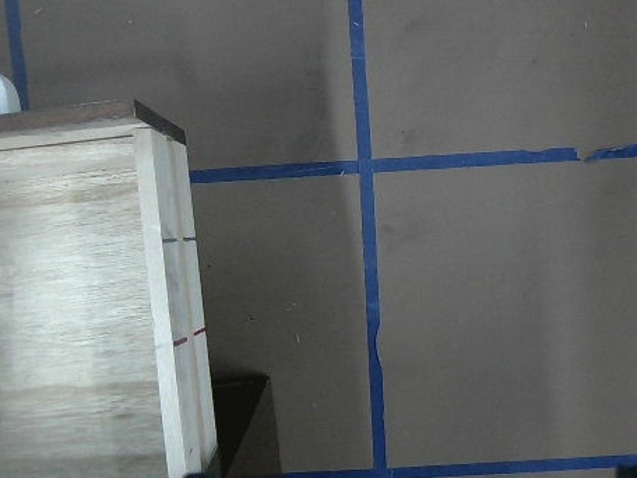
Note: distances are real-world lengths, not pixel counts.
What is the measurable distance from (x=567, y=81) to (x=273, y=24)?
0.213 meters

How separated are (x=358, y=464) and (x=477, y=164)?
247 millimetres

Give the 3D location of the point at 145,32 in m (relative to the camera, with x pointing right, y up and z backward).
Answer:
(-0.122, 0.146, -0.471)

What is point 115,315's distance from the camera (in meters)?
0.378

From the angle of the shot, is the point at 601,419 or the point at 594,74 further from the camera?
the point at 601,419

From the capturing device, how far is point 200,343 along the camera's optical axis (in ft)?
1.219

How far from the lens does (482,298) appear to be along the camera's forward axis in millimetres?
477

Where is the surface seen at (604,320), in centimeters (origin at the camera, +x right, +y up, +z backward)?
(21.4, -6.1, -47.3)

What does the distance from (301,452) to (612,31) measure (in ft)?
1.267

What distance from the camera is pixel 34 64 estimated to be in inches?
18.91

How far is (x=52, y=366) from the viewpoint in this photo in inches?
14.97

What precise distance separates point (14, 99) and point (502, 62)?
311 millimetres

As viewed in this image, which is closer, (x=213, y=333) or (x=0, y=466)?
(x=0, y=466)

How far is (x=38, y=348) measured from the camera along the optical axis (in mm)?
381

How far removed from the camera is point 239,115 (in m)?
0.474

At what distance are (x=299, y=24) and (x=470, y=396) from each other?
302 millimetres

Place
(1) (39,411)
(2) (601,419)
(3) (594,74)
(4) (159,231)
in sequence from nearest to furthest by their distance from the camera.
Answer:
(4) (159,231) → (1) (39,411) → (3) (594,74) → (2) (601,419)

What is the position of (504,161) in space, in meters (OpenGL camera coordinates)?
(0.135, 0.056, -0.463)

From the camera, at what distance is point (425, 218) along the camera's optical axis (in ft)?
1.552

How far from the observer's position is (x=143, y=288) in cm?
37.6

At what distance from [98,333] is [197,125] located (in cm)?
17.2

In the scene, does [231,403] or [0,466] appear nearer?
[0,466]

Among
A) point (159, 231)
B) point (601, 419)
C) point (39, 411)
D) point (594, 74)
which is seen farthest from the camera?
point (601, 419)
